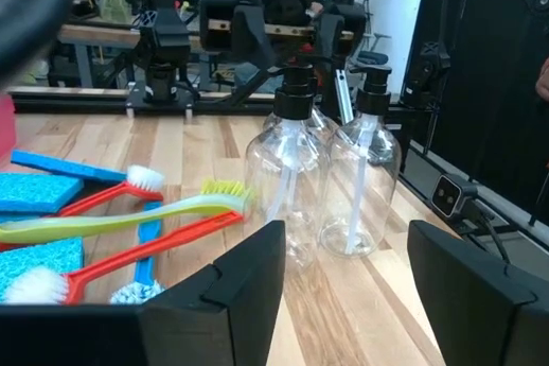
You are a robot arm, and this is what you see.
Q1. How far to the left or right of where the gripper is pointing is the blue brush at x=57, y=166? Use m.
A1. left by 0.31 metres

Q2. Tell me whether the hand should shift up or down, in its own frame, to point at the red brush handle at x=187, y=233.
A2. down

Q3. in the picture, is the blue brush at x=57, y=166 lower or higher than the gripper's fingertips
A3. higher

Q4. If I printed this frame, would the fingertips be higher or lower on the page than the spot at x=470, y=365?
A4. higher

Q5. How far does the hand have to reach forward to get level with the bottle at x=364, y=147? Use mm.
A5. 204 millimetres

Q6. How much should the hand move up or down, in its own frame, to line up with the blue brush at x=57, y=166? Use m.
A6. down by 0.07 metres

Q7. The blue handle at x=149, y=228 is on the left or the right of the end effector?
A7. left

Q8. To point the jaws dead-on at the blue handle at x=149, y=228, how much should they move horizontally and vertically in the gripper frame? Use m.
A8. left by 0.18 metres, then down by 0.11 metres

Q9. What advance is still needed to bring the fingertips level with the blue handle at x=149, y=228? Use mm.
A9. 214 millimetres

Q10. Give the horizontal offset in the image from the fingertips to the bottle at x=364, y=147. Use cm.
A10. right by 3 centimetres

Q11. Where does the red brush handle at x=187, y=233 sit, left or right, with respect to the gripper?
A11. left

